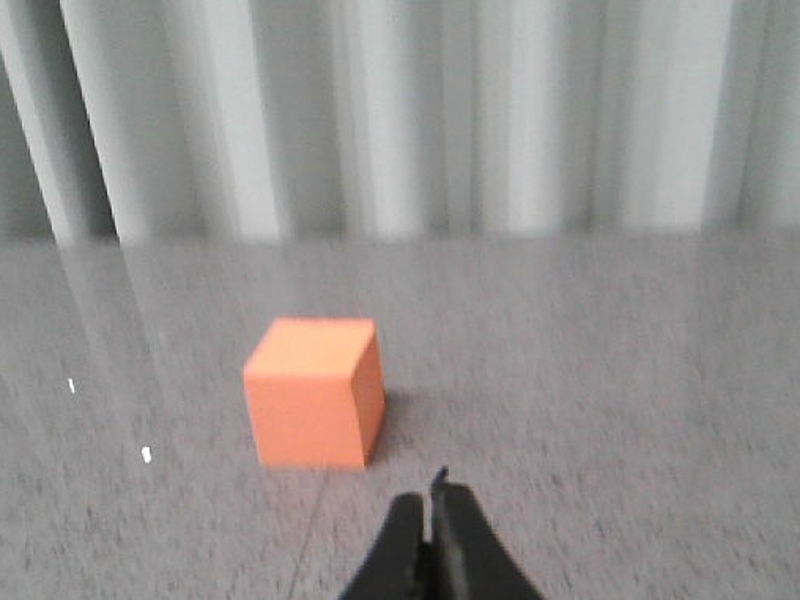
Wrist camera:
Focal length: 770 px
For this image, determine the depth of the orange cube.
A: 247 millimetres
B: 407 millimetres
B: 407 millimetres
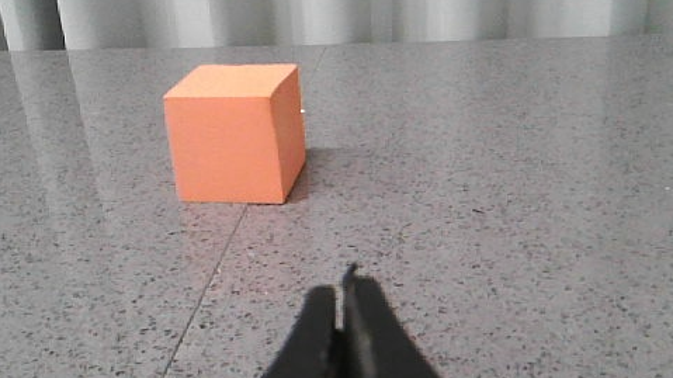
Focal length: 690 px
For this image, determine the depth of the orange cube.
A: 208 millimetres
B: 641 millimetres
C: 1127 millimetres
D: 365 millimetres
D: 365 millimetres
